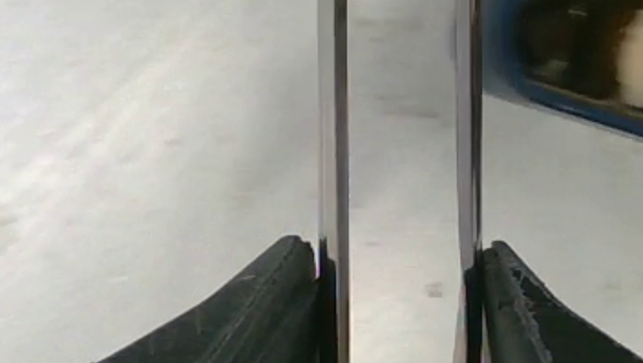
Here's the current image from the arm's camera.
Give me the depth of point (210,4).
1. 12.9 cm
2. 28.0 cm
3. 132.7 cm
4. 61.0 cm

2

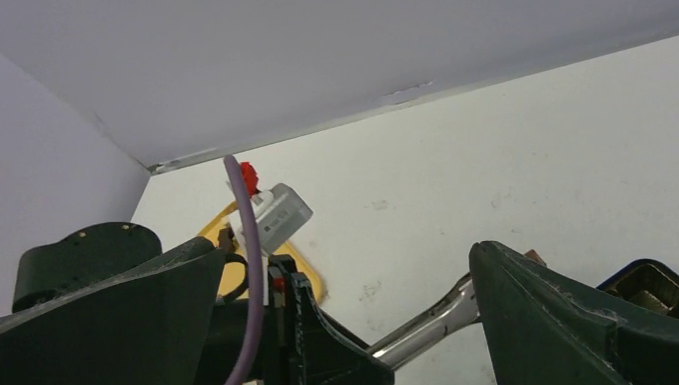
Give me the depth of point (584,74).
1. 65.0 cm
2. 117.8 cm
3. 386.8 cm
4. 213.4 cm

1

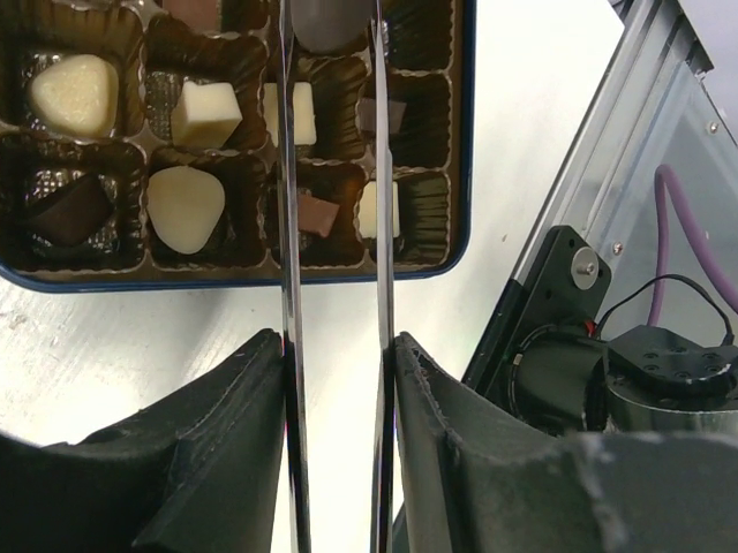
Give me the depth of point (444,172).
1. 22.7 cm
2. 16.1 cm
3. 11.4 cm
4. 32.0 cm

1

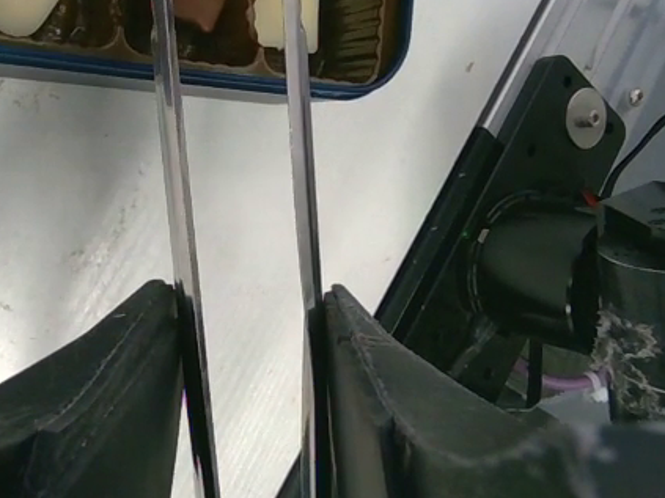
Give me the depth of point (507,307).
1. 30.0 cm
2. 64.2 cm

1

